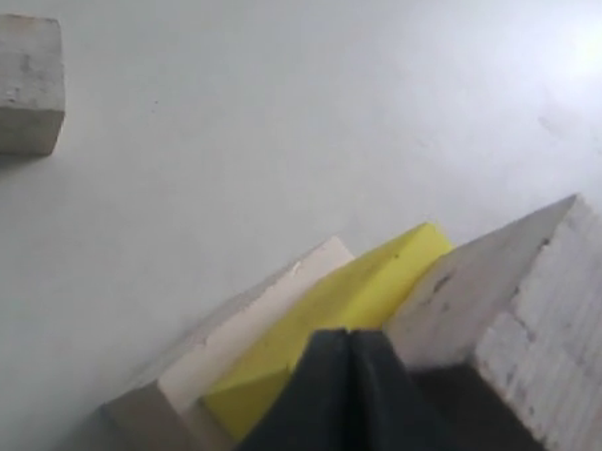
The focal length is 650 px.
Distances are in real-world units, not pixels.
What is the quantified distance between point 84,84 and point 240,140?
7.3 cm

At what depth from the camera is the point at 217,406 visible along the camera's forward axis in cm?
18.6

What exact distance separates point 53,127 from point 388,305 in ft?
0.52

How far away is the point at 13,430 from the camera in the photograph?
24.3cm

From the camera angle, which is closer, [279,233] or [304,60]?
[279,233]

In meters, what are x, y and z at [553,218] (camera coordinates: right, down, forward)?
(0.051, -0.001, 0.131)

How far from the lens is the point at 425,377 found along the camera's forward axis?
118mm

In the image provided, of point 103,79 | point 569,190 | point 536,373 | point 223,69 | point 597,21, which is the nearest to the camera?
point 536,373

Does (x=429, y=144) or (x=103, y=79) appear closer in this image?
(x=103, y=79)

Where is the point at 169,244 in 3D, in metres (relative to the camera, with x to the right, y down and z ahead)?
(-0.056, 0.008, 0.289)

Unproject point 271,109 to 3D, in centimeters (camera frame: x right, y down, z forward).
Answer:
(-1.5, -5.9, 33.5)

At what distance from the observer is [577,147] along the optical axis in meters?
0.43

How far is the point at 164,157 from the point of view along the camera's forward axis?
0.30 m

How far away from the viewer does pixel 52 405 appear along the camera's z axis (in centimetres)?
25.1

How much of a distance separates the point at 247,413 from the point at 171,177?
0.492ft

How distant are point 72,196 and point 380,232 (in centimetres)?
14.9

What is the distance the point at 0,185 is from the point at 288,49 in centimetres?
16.0

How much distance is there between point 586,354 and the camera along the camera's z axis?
0.386ft

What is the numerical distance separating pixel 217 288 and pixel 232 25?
14.0cm

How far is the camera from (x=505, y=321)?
112mm

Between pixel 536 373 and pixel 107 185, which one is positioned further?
pixel 107 185

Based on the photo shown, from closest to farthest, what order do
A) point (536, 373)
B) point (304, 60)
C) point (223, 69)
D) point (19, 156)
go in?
point (536, 373) → point (19, 156) → point (223, 69) → point (304, 60)

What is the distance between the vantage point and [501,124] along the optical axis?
0.41 m
